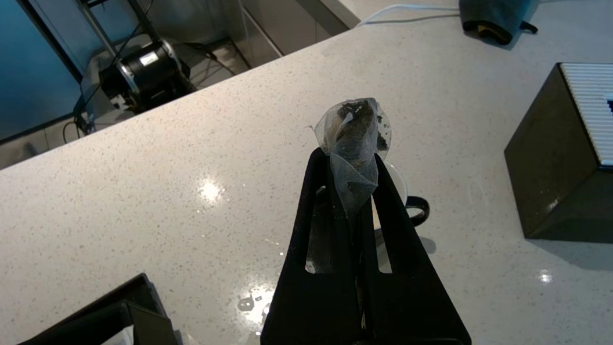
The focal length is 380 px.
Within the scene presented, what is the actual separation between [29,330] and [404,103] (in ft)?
1.80

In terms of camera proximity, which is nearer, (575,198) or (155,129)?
(575,198)

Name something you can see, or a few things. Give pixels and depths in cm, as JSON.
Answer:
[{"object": "small glossy black mug", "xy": [425, 208], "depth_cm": 38.9}, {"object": "speckled white stone countertop", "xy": [172, 153], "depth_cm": 53.7}]

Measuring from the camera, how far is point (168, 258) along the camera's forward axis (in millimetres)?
449

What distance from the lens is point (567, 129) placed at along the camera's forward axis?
353mm

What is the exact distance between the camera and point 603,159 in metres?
0.31

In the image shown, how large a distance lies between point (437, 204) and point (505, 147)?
127 mm

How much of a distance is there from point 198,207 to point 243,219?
2.44 inches

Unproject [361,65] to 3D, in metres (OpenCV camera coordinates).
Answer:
(0.092, -0.174, 0.619)

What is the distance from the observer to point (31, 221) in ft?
1.59

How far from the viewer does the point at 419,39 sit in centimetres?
65.1

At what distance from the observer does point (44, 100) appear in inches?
59.98

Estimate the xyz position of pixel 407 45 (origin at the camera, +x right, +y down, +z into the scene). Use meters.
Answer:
(0.175, -0.218, 0.644)

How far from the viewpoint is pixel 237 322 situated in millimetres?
404

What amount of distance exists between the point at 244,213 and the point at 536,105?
364 mm

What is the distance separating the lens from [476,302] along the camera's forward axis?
403 mm

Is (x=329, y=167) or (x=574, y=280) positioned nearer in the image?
(x=329, y=167)

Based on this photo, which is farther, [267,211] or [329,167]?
[267,211]
